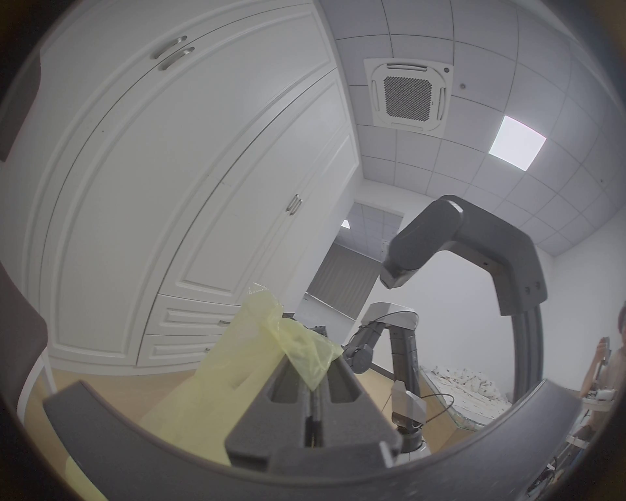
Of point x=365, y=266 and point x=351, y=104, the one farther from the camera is point x=365, y=266.
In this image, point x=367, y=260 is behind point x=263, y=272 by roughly 5.8 m.
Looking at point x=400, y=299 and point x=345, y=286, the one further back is point x=345, y=286.
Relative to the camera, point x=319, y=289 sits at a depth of 6.6 m.
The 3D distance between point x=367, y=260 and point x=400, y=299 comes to 4.6 m.
